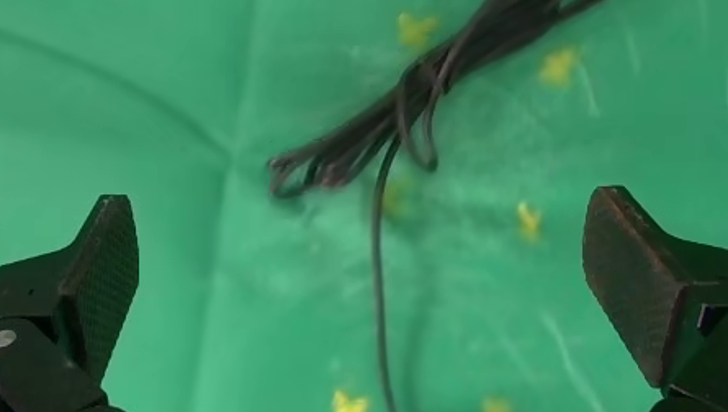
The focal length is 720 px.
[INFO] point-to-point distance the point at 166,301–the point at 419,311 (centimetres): 10
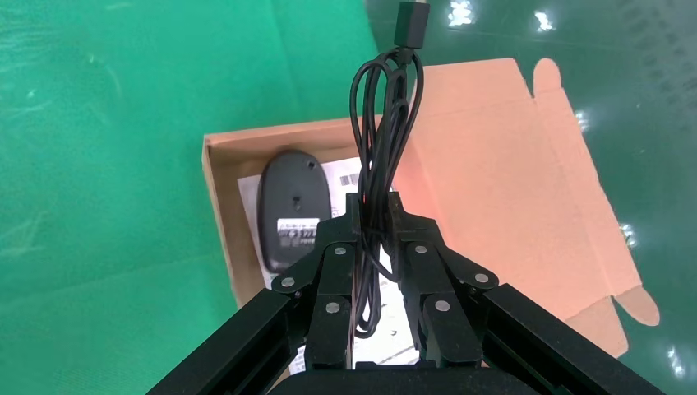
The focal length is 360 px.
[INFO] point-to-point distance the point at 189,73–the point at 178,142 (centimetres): 7
